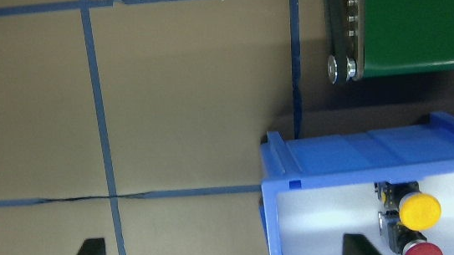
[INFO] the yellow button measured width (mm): 38
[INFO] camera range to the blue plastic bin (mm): 371
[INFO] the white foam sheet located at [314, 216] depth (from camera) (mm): 463
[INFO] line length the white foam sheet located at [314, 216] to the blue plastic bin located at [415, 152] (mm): 145
